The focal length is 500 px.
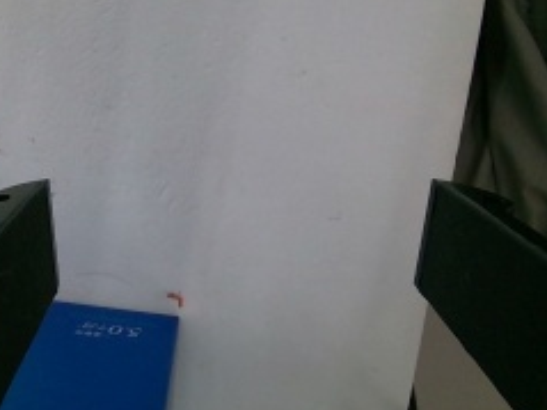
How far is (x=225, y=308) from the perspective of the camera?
0.953 feet

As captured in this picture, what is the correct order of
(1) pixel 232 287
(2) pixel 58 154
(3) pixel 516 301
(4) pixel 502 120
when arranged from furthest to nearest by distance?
(4) pixel 502 120 > (1) pixel 232 287 > (2) pixel 58 154 > (3) pixel 516 301

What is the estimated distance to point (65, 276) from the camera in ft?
0.899

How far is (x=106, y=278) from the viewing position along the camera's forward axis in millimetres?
277

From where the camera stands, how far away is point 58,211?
0.875ft

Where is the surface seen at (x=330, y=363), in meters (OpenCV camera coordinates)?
(0.033, 0.094, 0.306)

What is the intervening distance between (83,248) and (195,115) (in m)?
0.099

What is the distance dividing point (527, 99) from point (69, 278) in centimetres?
28.7

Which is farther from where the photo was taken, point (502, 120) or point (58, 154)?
point (502, 120)

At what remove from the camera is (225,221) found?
0.281 m

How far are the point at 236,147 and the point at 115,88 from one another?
73 millimetres

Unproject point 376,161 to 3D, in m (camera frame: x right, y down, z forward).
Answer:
(0.055, -0.024, 0.286)

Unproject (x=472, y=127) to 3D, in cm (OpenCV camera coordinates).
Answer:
(12.2, -4.9, 33.1)

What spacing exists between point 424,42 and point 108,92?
0.559ft

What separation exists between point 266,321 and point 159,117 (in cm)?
13.3

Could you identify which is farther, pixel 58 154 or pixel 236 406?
pixel 236 406

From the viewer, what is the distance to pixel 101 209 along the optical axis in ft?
0.885

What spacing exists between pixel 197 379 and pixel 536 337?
9.73 inches

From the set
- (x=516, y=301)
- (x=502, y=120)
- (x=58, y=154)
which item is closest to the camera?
(x=516, y=301)

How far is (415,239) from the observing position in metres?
0.299

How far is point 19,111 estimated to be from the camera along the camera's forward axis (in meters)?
0.254

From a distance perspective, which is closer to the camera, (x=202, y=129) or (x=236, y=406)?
(x=202, y=129)

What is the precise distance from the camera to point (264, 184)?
280 mm
